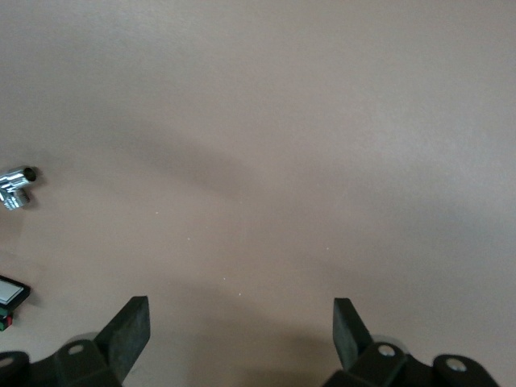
| EE-frame vertical error the metal fitting at (18,177) (millimeters; positive means down) | -69 |
| side offset from the jaws to the metal fitting at (18,177) (millimeters; use signs: + is right) | -222 |
| the metal fitting at (18,177) ahead of fingertips along the tool axis (millimeters) | 139 |
